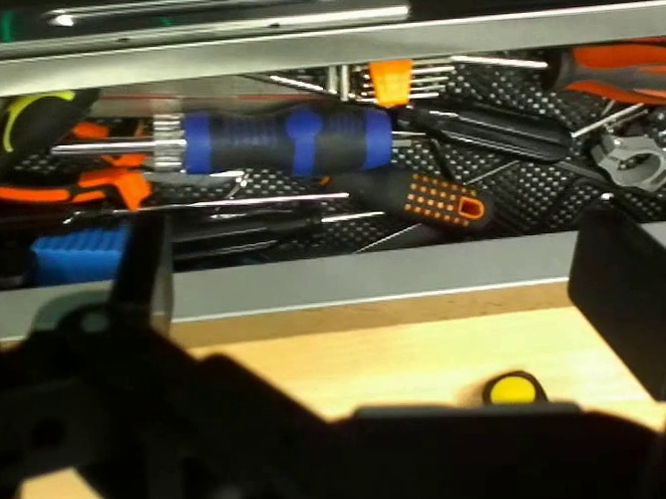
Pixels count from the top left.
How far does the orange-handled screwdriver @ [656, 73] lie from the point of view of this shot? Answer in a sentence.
The distance from the camera to the orange-handled screwdriver @ [656, 73] comes out to 40.2 cm.

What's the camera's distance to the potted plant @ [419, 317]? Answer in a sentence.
The camera can't see the potted plant from here.

